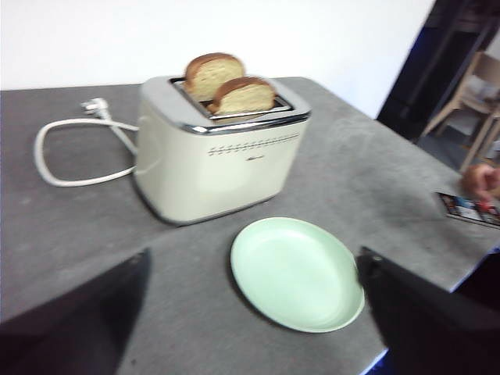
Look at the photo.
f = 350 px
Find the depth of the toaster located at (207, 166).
47.2 cm
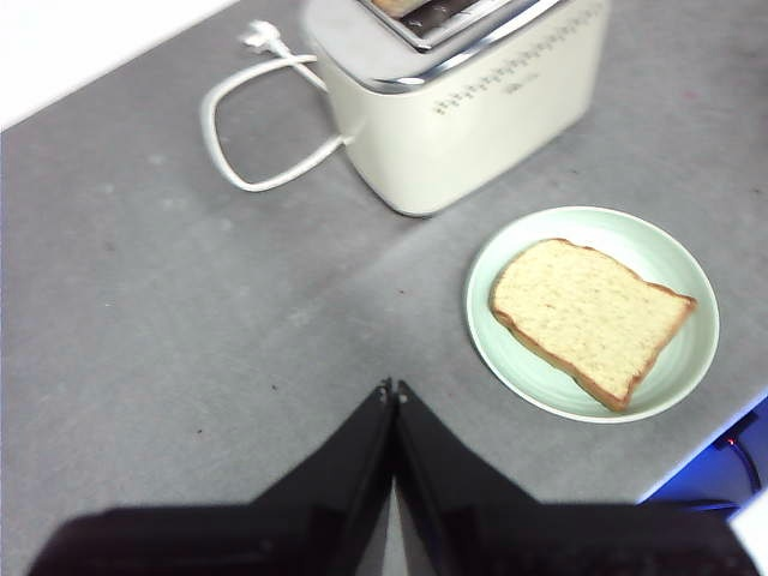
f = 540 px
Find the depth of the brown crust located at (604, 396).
43.0 cm
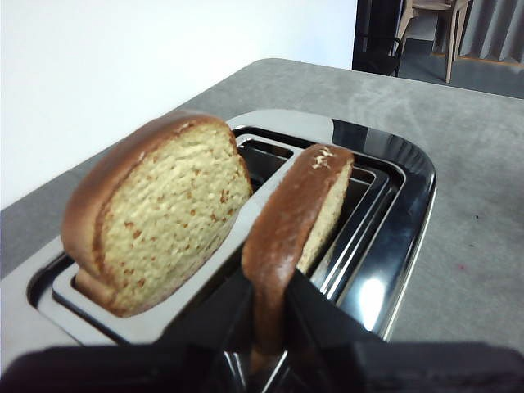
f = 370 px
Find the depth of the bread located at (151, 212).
17.3 cm
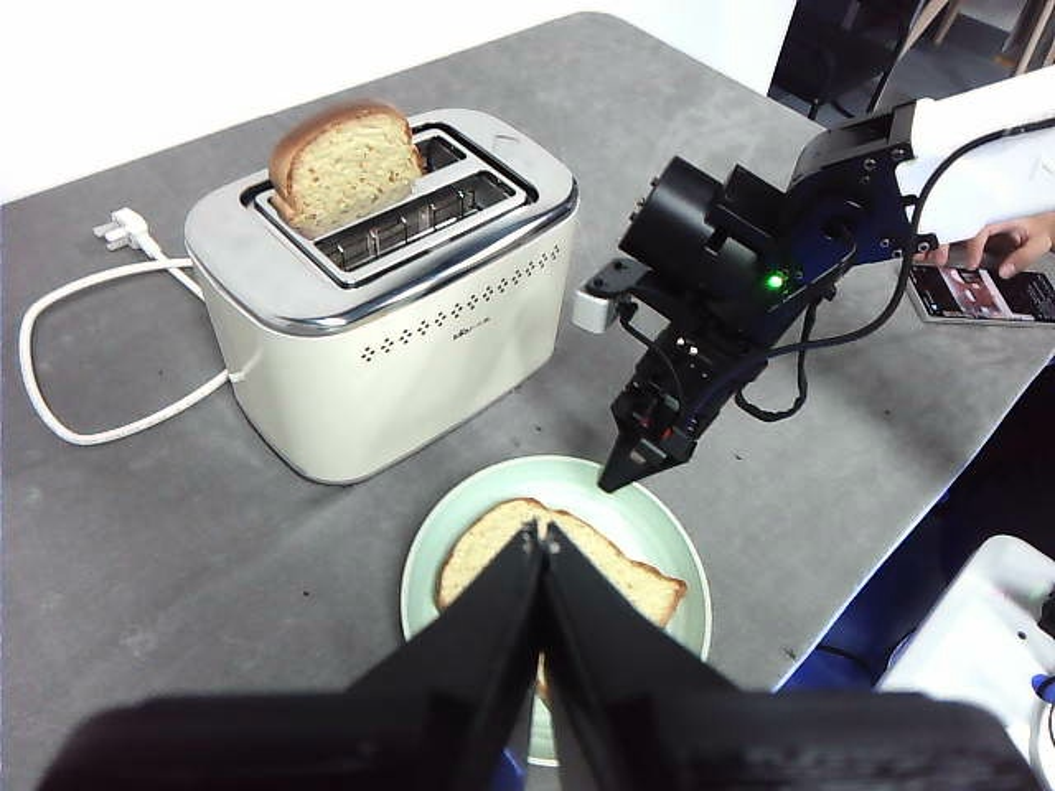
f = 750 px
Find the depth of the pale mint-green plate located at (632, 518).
55.2 cm
